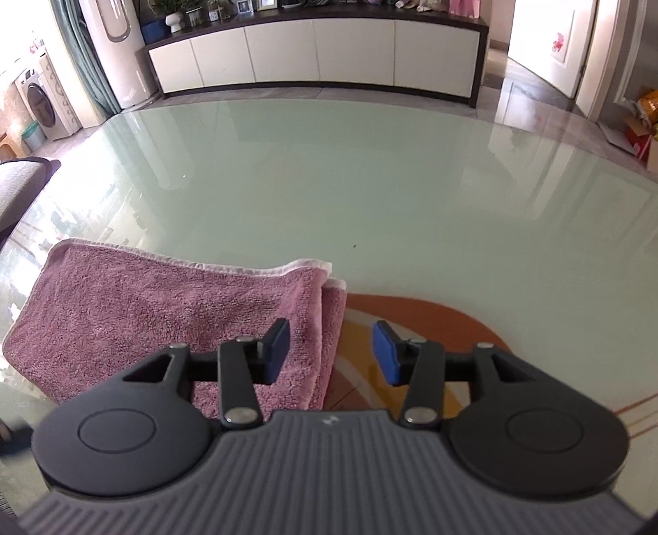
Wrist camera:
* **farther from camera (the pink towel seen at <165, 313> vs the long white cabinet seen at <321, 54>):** The long white cabinet
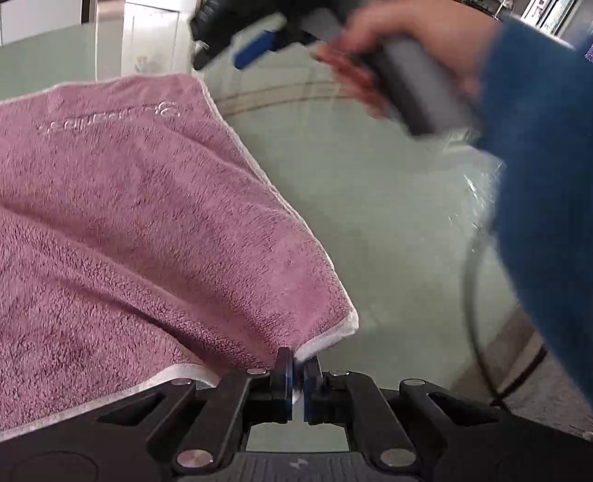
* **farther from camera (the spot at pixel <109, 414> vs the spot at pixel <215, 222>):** The spot at pixel <215, 222>
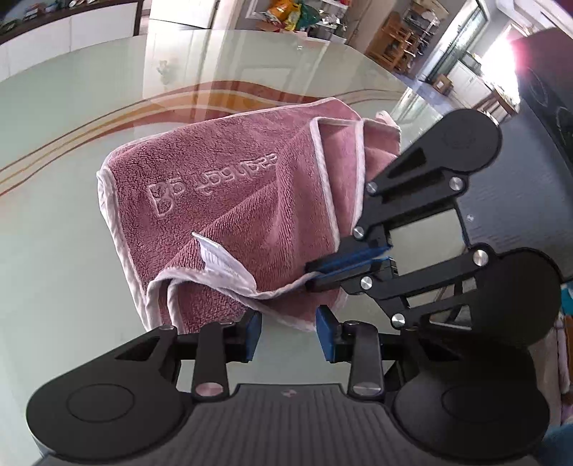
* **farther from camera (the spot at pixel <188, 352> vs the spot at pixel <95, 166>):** The spot at pixel <95, 166>
